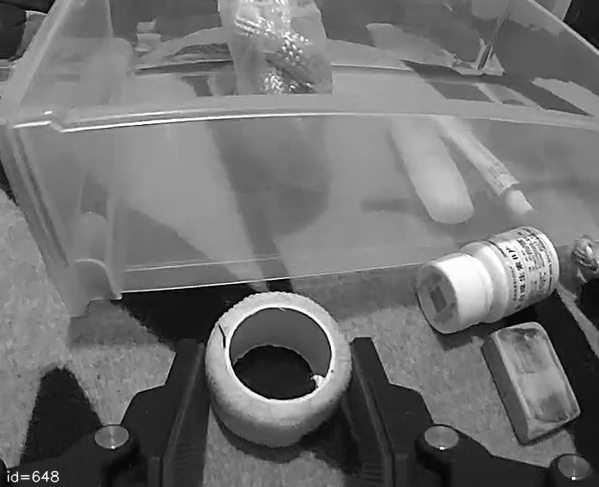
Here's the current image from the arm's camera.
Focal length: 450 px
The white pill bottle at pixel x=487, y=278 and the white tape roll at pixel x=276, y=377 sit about 0.073 metres from each other.
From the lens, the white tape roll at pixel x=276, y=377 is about 0.131 metres away.
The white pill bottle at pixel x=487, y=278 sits 0.135 metres from the camera.
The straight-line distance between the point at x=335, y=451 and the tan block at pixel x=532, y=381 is 0.069 metres.
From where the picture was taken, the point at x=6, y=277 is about 0.134 metres away.
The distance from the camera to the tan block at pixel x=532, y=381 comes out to 0.130 metres.
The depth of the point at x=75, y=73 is 0.126 metres.
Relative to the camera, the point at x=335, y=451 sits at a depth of 0.119 metres.
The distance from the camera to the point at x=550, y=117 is 0.118 metres.
